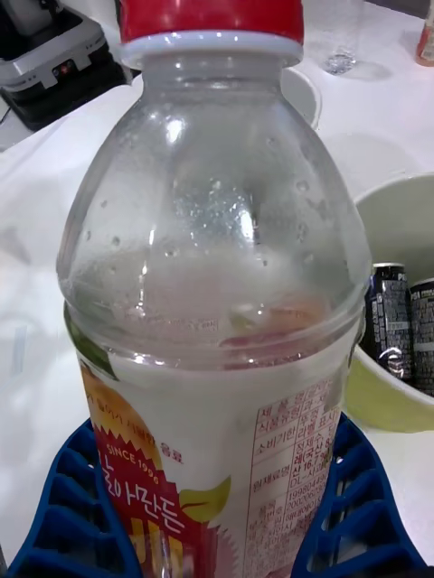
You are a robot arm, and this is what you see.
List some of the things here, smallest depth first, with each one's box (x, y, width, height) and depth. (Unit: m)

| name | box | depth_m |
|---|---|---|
| black can | [361, 263, 52, 121] | 0.299 |
| white bowl | [345, 174, 89, 258] | 0.324 |
| clear plastic cup | [306, 0, 58, 75] | 0.704 |
| black gray machine | [0, 0, 126, 130] | 2.046 |

